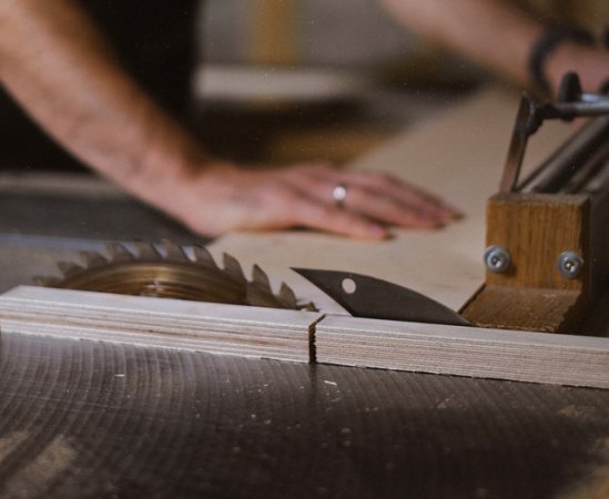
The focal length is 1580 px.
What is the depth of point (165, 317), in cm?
84.9
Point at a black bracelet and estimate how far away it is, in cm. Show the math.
Location: (549, 48)
Endpoints: (529, 75), (575, 27)
Apparent span = √((575 - 529)² + (75 - 27)²) = 66 px
True span ≈ 5.3 cm
Depth = focal length × true span / apparent span = 1580 × 5.3 / 66 = 126.9 cm
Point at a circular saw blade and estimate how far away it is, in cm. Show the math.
Location: (171, 276)
Endpoints: (36, 278), (313, 307)
Apparent span = √((313 - 36)² + (307 - 278)²) = 279 px
True span ≈ 15.7 cm
Depth = focal length × true span / apparent span = 1580 × 15.7 / 279 = 88.9 cm
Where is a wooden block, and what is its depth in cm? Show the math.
Location: (536, 263)
Endpoints: (519, 328), (552, 194)
Apparent span = √((552 - 519)² + (328 - 194)²) = 138 px
True span ≈ 7.8 cm
Depth = focal length × true span / apparent span = 1580 × 7.8 / 138 = 89.3 cm
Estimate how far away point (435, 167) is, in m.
1.220
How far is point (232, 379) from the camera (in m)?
0.815
